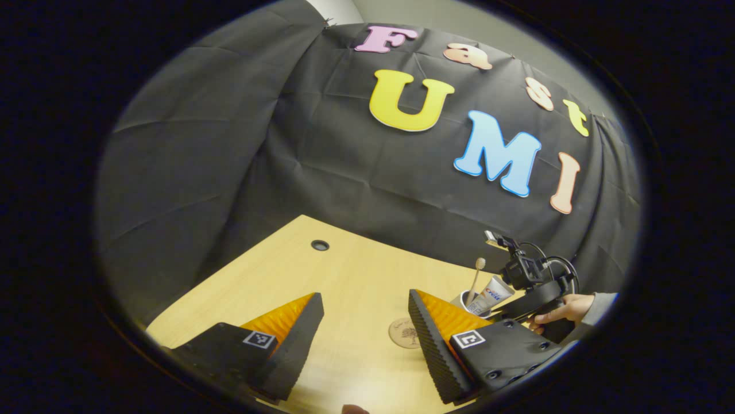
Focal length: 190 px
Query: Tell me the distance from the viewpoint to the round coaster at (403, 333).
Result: Estimated at 33.2 centimetres.
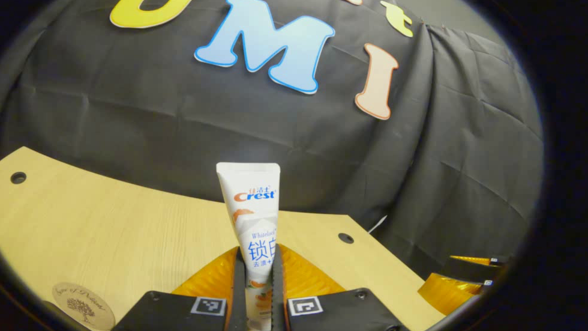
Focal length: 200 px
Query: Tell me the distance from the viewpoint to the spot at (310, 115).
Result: Estimated at 62.5 centimetres.
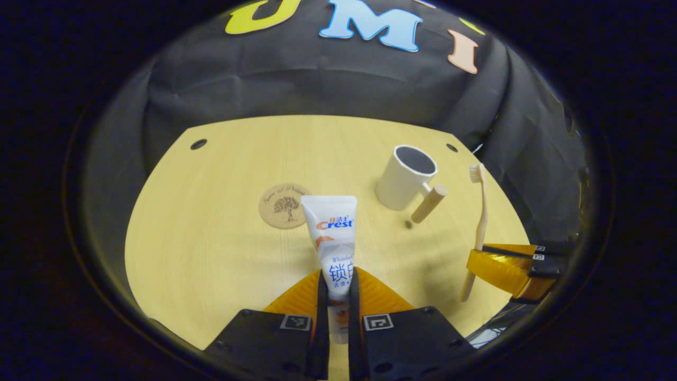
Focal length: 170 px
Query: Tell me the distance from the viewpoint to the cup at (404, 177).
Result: Estimated at 23.5 centimetres.
